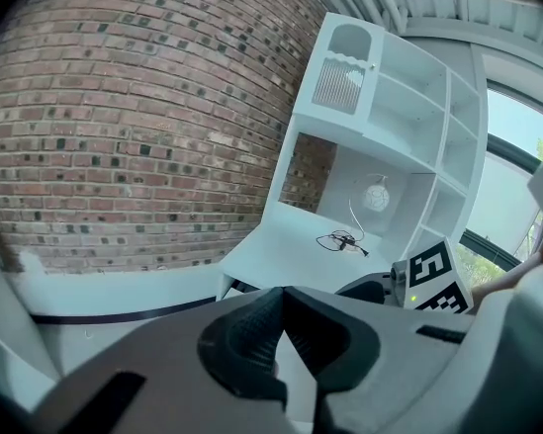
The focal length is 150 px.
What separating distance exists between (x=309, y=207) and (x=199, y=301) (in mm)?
1201

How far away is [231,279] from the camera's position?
1.594 ft

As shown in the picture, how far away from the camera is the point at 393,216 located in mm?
748

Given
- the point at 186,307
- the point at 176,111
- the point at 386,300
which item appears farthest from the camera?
the point at 186,307

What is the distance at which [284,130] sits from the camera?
84.8cm

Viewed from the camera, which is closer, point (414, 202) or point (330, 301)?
point (330, 301)

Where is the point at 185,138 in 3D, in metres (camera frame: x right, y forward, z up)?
(-0.382, 0.568, 0.342)

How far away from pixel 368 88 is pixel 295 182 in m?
0.758

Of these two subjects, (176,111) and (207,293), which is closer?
(176,111)

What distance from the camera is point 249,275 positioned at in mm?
366

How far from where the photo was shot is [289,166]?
997mm

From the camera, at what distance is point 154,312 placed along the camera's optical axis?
764 millimetres

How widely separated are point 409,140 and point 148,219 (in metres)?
1.485

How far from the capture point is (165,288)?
2.546 feet

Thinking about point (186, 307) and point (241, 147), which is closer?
point (241, 147)

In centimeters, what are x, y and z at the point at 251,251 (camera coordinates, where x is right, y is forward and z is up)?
(-6.4, 47.6, -11.2)

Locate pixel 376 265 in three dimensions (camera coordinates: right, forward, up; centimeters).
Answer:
(50.6, 61.2, -23.9)

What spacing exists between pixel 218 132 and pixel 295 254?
0.648 meters

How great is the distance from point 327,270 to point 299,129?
2.337ft

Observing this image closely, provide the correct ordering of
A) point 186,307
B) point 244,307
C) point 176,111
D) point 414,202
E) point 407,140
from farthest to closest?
point 186,307
point 407,140
point 414,202
point 176,111
point 244,307

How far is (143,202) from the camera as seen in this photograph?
56.4cm

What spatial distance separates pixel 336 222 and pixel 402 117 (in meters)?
0.785

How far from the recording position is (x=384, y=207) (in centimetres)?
61.1
